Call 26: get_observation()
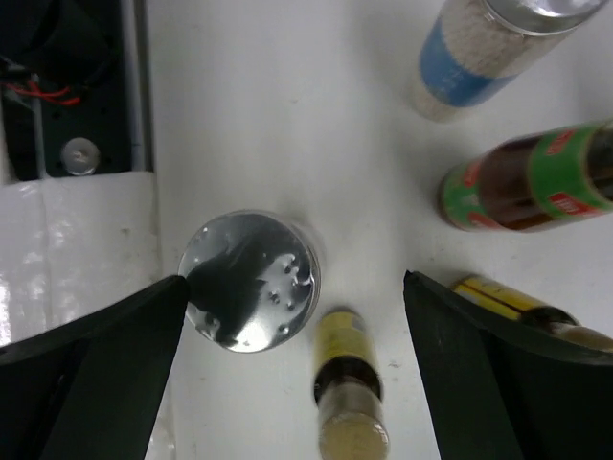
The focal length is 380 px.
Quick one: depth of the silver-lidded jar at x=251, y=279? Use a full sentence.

The z-distance from the camera to the silver-lidded jar at x=251, y=279 is 144 mm.

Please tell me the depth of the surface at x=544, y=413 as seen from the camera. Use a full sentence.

The surface at x=544, y=413 appears at a camera distance of 61 mm.

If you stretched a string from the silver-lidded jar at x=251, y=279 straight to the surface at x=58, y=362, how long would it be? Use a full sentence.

A string stretched from the silver-lidded jar at x=251, y=279 to the surface at x=58, y=362 would measure 76 mm.

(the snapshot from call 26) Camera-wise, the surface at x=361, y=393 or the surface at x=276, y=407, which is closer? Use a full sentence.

Looking at the surface at x=361, y=393 and the surface at x=276, y=407, the camera sits closer to the surface at x=361, y=393.

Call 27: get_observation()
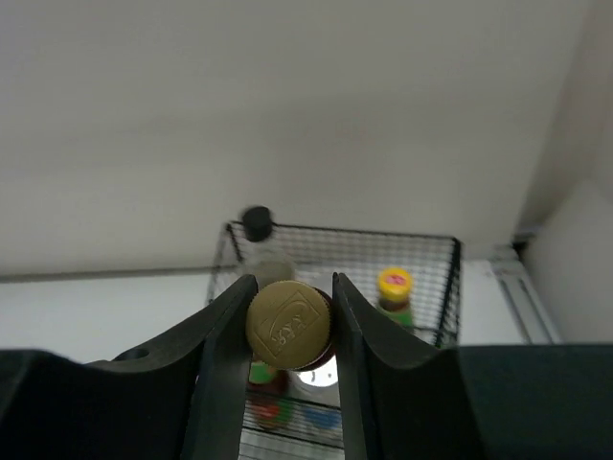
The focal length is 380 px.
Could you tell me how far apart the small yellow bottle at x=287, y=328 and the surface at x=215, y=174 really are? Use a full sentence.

The surface at x=215, y=174 lies at a distance from the small yellow bottle at x=287, y=328 of about 502 mm.

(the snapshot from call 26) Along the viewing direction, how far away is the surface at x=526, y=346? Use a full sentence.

Looking through the camera, the surface at x=526, y=346 is about 75 mm away.

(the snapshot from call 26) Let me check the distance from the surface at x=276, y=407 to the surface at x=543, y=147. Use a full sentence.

The surface at x=276, y=407 and the surface at x=543, y=147 sit about 257 mm from each other.

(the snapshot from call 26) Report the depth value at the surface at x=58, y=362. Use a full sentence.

The image puts the surface at x=58, y=362 at a depth of 74 mm.

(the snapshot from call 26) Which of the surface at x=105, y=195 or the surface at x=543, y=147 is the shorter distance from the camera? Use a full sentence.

Of the surface at x=543, y=147 and the surface at x=105, y=195, the one nearer the lens is the surface at x=543, y=147.

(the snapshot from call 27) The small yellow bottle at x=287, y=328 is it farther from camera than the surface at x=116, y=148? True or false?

False.

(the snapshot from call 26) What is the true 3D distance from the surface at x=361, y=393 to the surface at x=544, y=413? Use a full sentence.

The surface at x=361, y=393 and the surface at x=544, y=413 sit about 111 mm from each other.

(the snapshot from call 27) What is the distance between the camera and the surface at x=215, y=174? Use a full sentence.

Along the camera's viewing axis, the surface at x=215, y=174 is 587 mm out.

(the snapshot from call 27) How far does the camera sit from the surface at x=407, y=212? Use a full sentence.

The camera sees the surface at x=407, y=212 at a depth of 631 mm.

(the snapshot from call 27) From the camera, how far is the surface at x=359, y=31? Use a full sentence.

Relative to the camera, the surface at x=359, y=31 sits at a depth of 450 mm.

